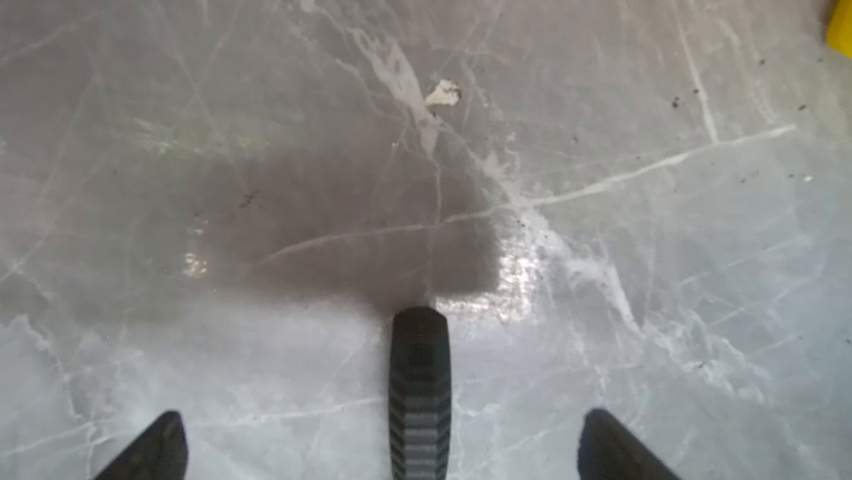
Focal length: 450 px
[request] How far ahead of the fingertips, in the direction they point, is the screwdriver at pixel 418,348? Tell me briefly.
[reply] 0.8 inches.
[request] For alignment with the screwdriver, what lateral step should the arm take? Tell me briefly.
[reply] It's 0.2 inches to the right.
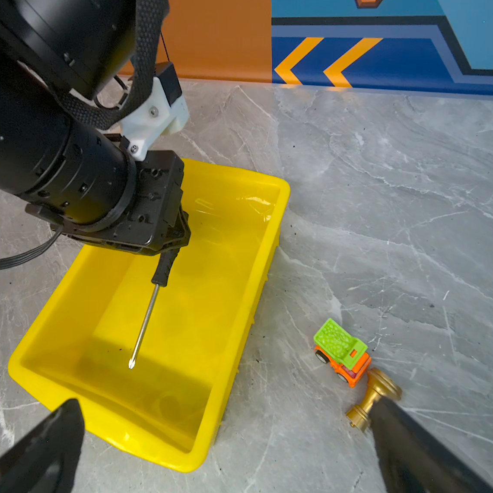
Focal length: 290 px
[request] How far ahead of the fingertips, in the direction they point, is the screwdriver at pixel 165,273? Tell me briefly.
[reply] 7.0 inches.
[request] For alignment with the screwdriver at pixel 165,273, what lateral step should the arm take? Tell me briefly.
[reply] It's 2.5 inches to the left.
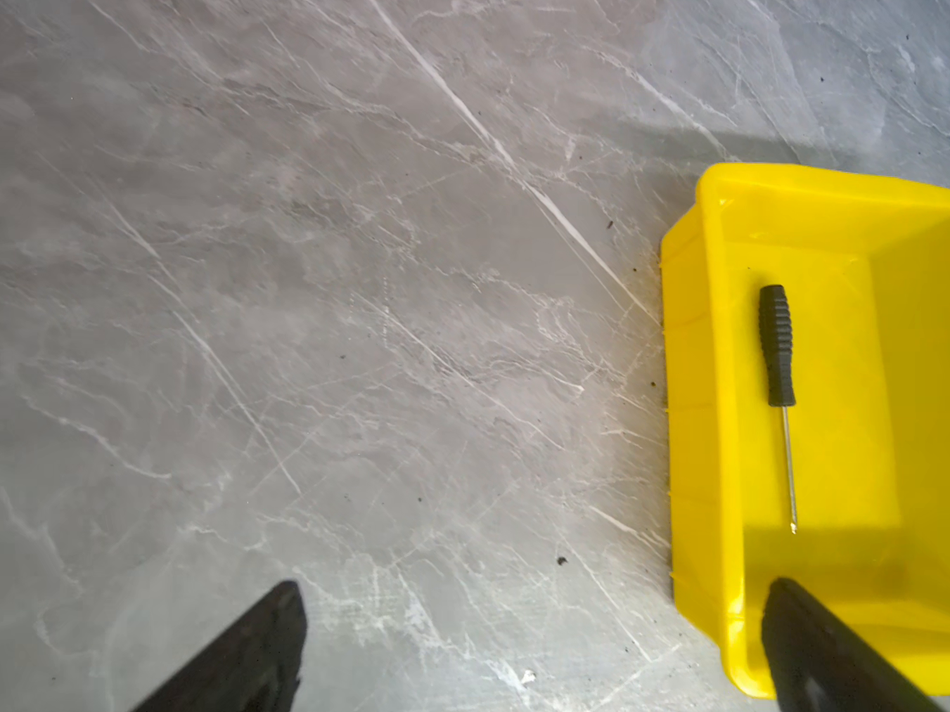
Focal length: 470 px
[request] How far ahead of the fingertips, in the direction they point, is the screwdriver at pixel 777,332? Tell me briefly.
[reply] 8.3 inches.
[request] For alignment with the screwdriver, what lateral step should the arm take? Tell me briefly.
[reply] It's 5.9 inches to the right.
